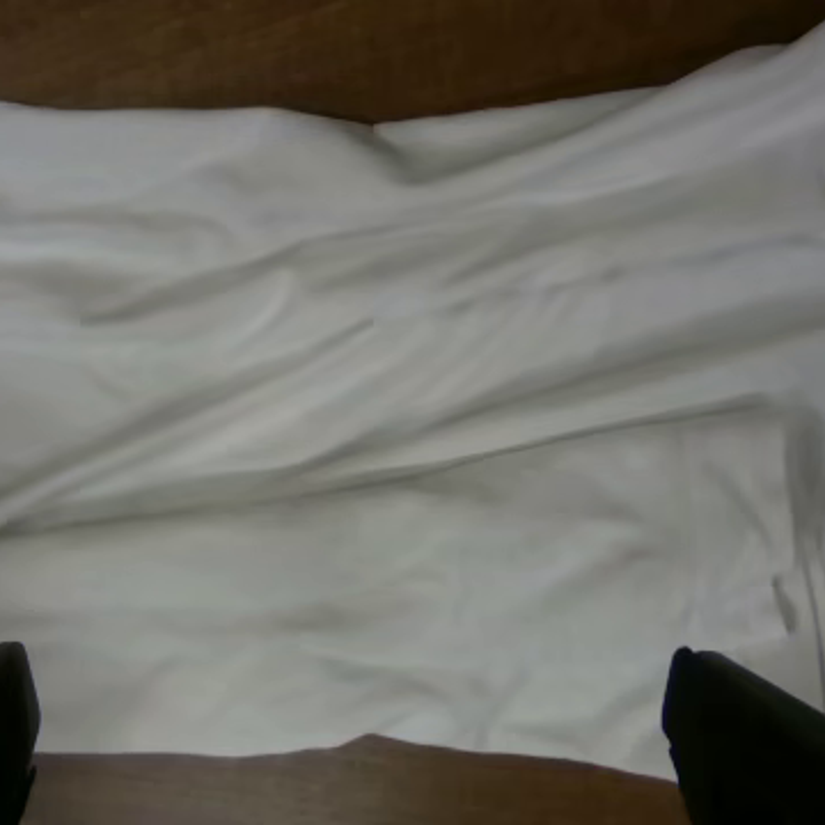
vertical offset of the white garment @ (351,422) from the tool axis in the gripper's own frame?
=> 3.9 centimeters down
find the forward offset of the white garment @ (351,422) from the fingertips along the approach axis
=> 16.0 centimeters
